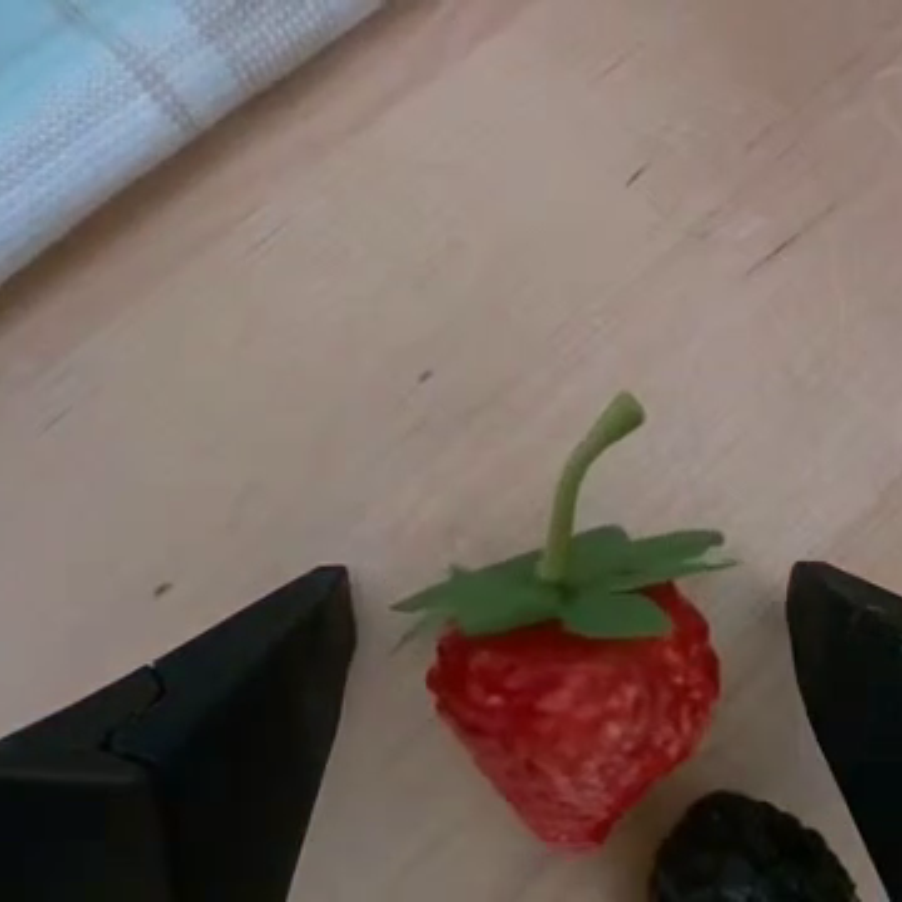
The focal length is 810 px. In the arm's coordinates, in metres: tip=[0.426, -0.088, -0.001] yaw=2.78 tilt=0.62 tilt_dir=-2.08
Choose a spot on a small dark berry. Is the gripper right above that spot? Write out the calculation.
Small dark berry: pixel (755, 860)
Going straight down, the gripper lands at: (548, 601)
Offset right in the picture ≈ 0.022 m
Offset up in the picture ≈ -0.031 m
Picture right, in the arm's axes = (cos(yaw), sin(yaw)) = (cos(2.78), sin(2.78)) = (-0.935, 0.354)
Picture up, in the arm's axes = (-sin(yaw), cos(yaw)) = (-0.354, -0.935)
Move = offset right × picture right + offset up × picture up = 0.022 × (-0.935, 0.354) + (-0.031) × (-0.354, -0.935) = (-0.010, 0.037) m
Goal = tip + move = (0.426, -0.088) + (-0.010, 0.037) = (0.416, -0.051) m
Distance to move = √((-0.010)² + 0.037²) = 0.038 m
Lined up (within 0.02 m)? 0.038 ≥ 0.02, so no
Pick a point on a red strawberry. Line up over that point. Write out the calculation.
Red strawberry: pixel (572, 715)
Going straight down, the gripper lands at: (548, 601)
Offset right in the picture ≈ -0.002 m
Offset up in the picture ≈ -0.014 m
Picture right, in the arm's axes = (cos(yaw), sin(yaw)) = (cos(2.78), sin(2.78)) = (-0.935, 0.354)
Picture up, in the arm's axes = (-sin(yaw), cos(yaw)) = (-0.354, -0.935)
Move = offset right × picture right + offset up × picture up = -0.002 × (-0.935, 0.354) + (-0.014) × (-0.354, -0.935) = (0.007, 0.012) m
Goal = tip + move = (0.426, -0.088) + (0.007, 0.012) = (0.433, -0.076) m
Distance to move = √(0.007² + 0.012²) = 0.014 m
Lined up already (within 0.02 m)? 0.014 < 0.02, so yes
